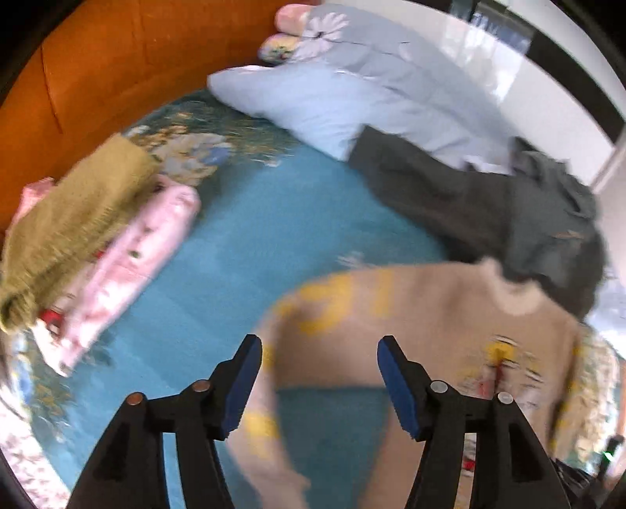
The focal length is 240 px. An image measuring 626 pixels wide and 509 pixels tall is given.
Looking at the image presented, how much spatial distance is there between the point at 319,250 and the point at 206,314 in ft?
0.571

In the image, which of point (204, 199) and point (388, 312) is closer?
point (388, 312)

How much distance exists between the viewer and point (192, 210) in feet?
1.002

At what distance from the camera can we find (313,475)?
0.177 meters

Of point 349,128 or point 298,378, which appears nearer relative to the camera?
point 298,378

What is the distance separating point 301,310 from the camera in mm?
204

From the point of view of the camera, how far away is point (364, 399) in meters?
0.224

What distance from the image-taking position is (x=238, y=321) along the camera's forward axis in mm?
277

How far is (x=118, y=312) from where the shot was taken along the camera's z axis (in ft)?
0.807

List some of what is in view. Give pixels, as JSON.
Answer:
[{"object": "orange headboard", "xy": [98, 66]}]

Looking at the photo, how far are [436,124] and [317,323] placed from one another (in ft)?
1.774

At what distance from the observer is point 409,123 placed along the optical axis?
1.313 ft

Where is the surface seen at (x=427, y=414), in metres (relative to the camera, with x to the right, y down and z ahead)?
(0.037, 0.046, 0.063)

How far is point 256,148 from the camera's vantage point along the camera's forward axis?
0.435 metres

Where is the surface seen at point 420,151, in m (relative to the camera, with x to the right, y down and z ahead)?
(0.184, -0.215, 0.353)

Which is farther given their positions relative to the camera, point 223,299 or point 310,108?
point 310,108

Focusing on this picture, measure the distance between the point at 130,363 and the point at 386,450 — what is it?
32.1 centimetres

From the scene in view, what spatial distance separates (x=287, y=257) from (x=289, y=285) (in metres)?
0.043
